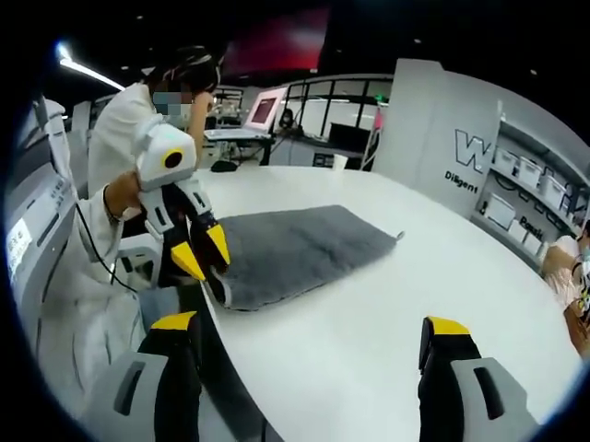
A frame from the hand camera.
The depth of pixel column 325, row 83 is 3.79 m.
Pixel column 213, row 232 sits 0.21 m from the camera.
Of pixel column 358, row 253 and pixel column 436, row 170, the shallower in depth is pixel column 358, row 253.
The range from the camera to pixel column 405, row 92 is 2.07 m.
From the lens, pixel column 420, row 165 is about 2.29 m away.
